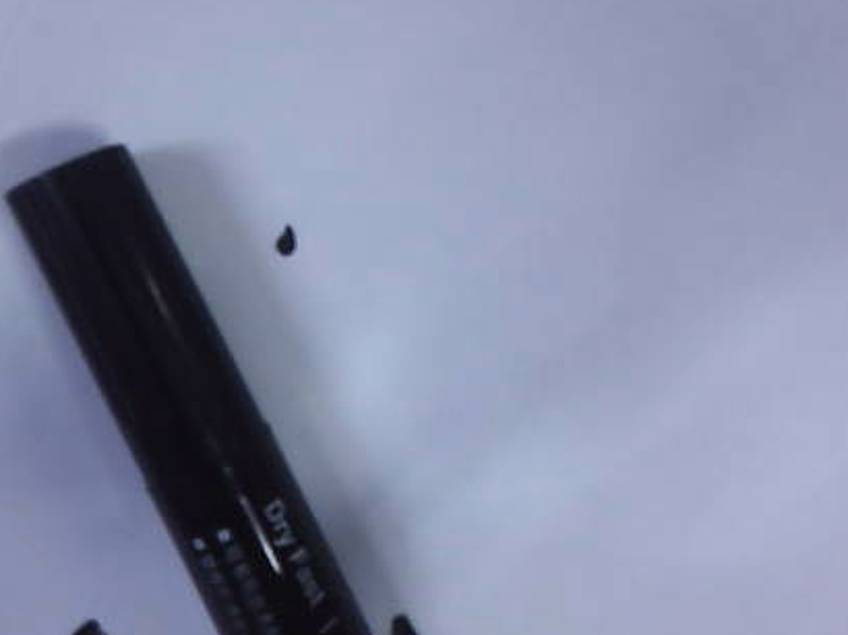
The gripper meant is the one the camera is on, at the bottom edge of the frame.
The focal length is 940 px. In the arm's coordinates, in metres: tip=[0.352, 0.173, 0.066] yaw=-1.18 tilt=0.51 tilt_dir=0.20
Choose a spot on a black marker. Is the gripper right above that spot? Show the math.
Black marker: at (220, 485)
Going straight down, the gripper lands at: (257, 580)
Error right in the image ≈ -0.004 m
Error up in the image ≈ 0.010 m
Image right, in the arm's axes = (cos(yaw), sin(yaw)) = (cos(-1.18), sin(-1.18)) = (0.381, -0.925)
Image up, in the arm's axes = (-sin(yaw), cos(yaw)) = (0.925, 0.381)
Move = error right × image right + error up × image up = -0.004 × (0.381, -0.925) + 0.010 × (0.925, 0.381) = (0.008, 0.008) m
Target = tip + move = (0.352, 0.173) + (0.008, 0.008) = (0.360, 0.181) m
Length of the move = √(0.008² + 0.008²) = 0.011 m
Lined up (within 0.02 m)? 0.011 < 0.02, so yes
